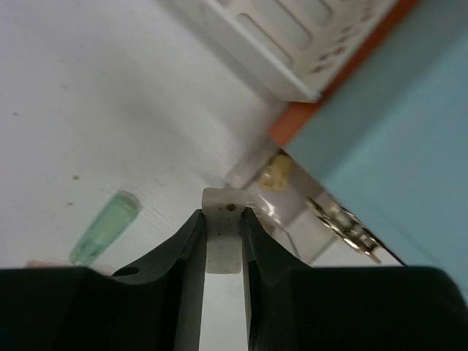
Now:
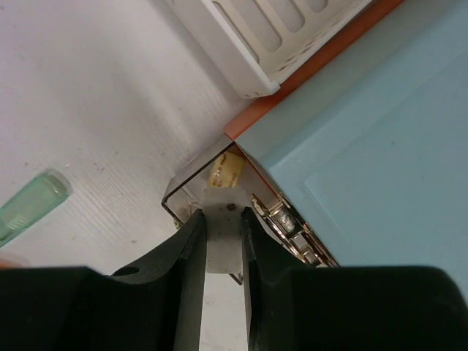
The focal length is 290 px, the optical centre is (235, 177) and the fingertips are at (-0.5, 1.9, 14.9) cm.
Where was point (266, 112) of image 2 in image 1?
[311, 112]
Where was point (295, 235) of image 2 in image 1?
[351, 229]
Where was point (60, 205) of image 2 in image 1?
[134, 220]
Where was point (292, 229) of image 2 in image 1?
[349, 226]
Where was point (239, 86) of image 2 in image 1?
[278, 91]
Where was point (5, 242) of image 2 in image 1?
[96, 256]
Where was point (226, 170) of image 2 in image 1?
[275, 170]
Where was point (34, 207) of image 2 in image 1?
[114, 225]
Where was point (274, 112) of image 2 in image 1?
[320, 111]
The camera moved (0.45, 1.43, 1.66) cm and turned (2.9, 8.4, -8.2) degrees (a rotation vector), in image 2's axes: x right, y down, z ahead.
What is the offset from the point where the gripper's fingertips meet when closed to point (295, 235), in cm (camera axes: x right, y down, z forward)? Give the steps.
Same point in image 1: (351, 229)
Lens distortion: small
Corrected for the turn = (351, 229) rotated by (-2.9, -8.4, 8.2) degrees = (296, 254)
Parallax in y = 254 - 235 = 19 px
Pixels from centre = 254 - 177 = 77 px
Depth = (focal length * move down - pixels from centre * move ahead) / parallax = (290 * 1.43 - 77 * 1.66) / 19 = (414.7 - 127.82) / 19 = 286.88 / 19 = 15.1 cm
Right of the camera = (x - centre x) * depth / focal length = (295 - 235) * 15.1 / 290 = 3.1 cm
Down from the camera = (y - centre y) * depth / focal length = (235 - 177) * 15.1 / 290 = 3.0 cm
From the fingertips = (right, down, depth) - fingertips = (3.1, 3.0, 15.1) - (-0.5, 1.9, 14.9) = (3.6, 1.1, 0.2) cm
Is that point where the fingertips would close? maybe
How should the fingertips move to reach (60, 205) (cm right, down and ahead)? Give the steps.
Same point in image 1: (134, 220)
Lens distortion: small
Corrected for the turn = (134, 220) rotated by (-2.9, -8.4, 8.2) degrees = (76, 219)
Parallax in x = 76 - 60 = 16 px
Pixels from centre = 76 - 235 = -159 px
Depth = (focal length * move right - pixels from centre * move ahead) / parallax = (290 * 0.45 - (-159) * 1.66) / 16 = (130.5 - (-263.94)) / 16 = 394.44 / 16 = 24.7 cm
Right of the camera ≈ -15.1 cm
Down from the camera ≈ 2.4 cm
From the fingertips = (right, down, depth) - fingertips = (-15.1, 2.4, 24.7) - (-0.5, 1.9, 14.9) = (-14.6, 0.5, 9.8) cm
Is that point where the fingertips would close? no
